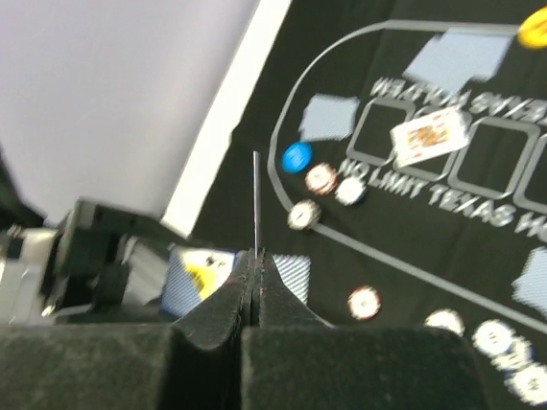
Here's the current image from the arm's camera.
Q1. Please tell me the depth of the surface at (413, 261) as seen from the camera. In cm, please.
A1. 49.5 cm

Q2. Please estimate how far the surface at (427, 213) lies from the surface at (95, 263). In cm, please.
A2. 40.2 cm

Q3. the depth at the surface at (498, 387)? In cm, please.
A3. 40.9 cm

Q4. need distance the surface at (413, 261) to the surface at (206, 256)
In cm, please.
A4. 29.5 cm

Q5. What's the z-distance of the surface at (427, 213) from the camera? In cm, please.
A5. 50.0 cm

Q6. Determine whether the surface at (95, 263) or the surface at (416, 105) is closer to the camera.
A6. The surface at (95, 263)

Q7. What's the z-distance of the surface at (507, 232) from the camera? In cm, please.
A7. 44.3 cm

